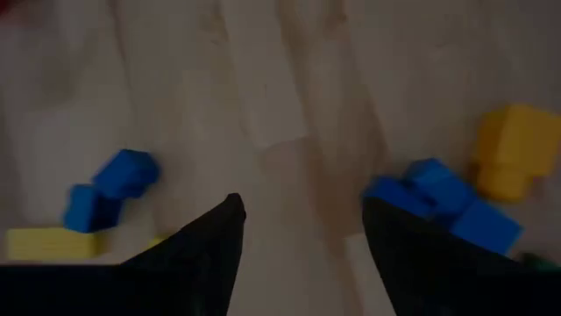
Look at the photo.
> Looking at this photo, what's the depth of the point at [301, 23] (centimetres)? Format: JSON
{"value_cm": 21.6}
> Please tell me the depth of the blue block at [443, 197] as seen from the camera. (in centimetres) Format: JSON
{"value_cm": 16.5}
> Depth comparison between the point at [29, 227] and the yellow block at [517, 149]: which is farther? Format: JSON
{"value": "point at [29, 227]"}
> Between the yellow block at [517, 149] and the blue block at [443, 197], what's the distance (centimetres)? Format: JSON
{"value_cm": 5.1}
> How far does the camera sit from the point at [173, 221] (centimetres)? Format: JSON
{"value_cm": 22.0}
